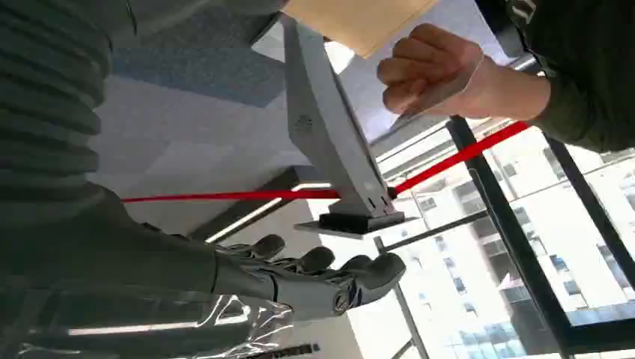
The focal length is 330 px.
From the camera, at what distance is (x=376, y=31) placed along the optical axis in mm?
546

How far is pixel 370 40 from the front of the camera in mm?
560

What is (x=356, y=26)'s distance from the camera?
0.517 m

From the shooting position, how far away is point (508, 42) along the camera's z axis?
2.920 ft

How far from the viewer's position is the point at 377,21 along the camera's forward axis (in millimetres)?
520

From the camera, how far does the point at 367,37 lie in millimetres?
550

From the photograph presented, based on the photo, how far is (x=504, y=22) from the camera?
837 mm
